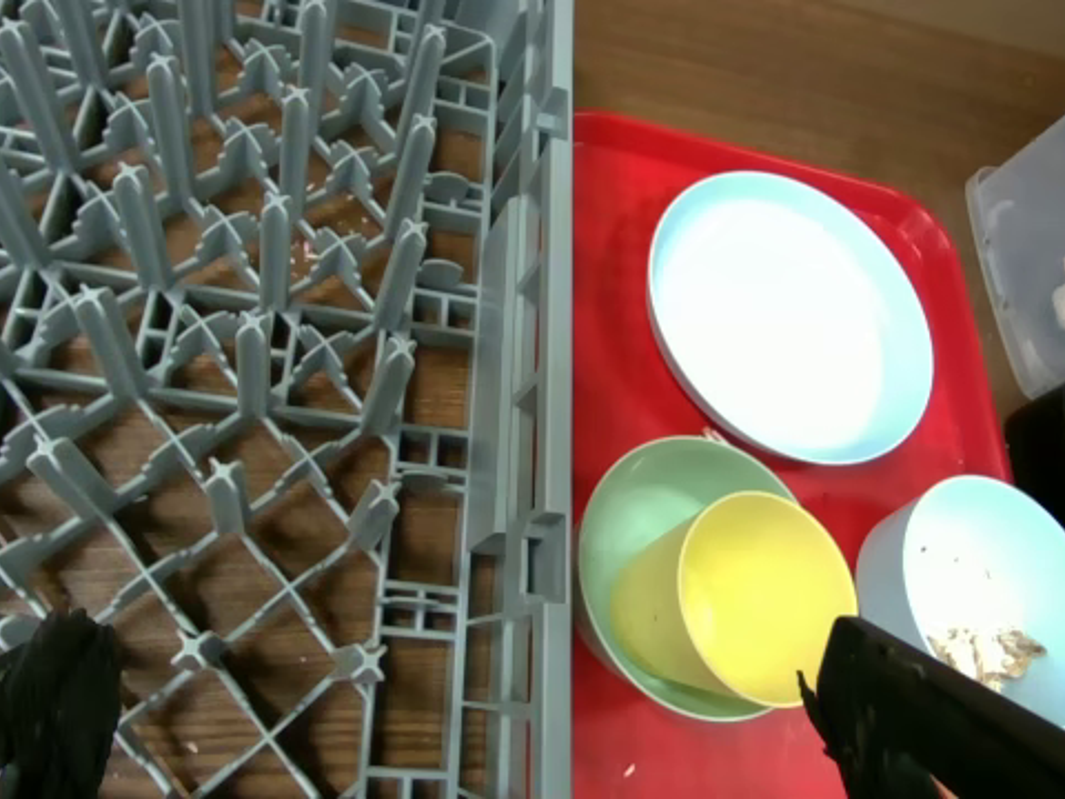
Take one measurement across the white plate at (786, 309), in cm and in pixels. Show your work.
Physical size ~ 18.2 cm
Opposite edges: (671, 204), (903, 437)
Apparent size = sqrt((903 - 671)**2 + (437 - 204)**2) = 329 px
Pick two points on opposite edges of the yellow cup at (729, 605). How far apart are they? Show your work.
Physical size ~ 8.1 cm
Opposite edges: (684, 682), (791, 503)
Apparent size = sqrt((791 - 684)**2 + (682 - 503)**2) = 209 px
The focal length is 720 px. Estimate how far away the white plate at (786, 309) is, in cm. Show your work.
Distance from the camera = focal length * physical size / apparent size = 720 * 18.2 / 329 = 39.8 cm
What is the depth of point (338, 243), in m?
0.336
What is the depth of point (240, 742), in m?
0.278
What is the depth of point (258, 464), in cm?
31.6
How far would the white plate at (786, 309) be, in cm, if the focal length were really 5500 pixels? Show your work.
Distance from the camera = focal length * physical size / apparent size = 5500 * 18.2 / 329 = 304.3 cm
